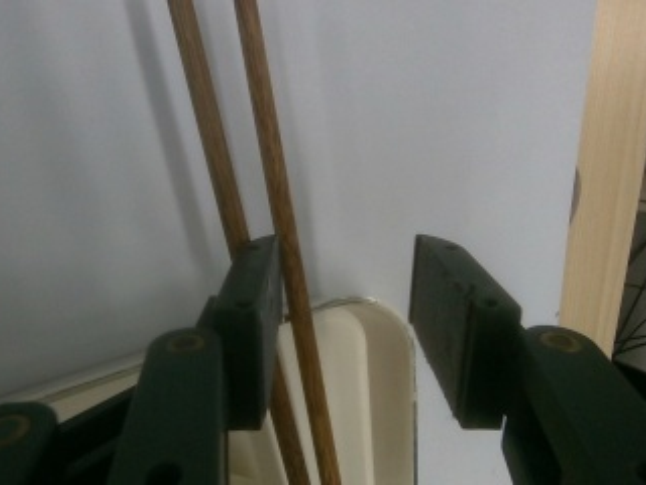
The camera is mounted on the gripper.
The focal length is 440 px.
The camera is separated from the cream dish seen at <380, 374> by 15 cm.
Of the surface at <338, 338> and the surface at <75, 87>, the shallower in depth is the surface at <75, 87>.
How much farther the surface at <471, 451> is than the surface at <324, 219> from the camera: 8 cm.
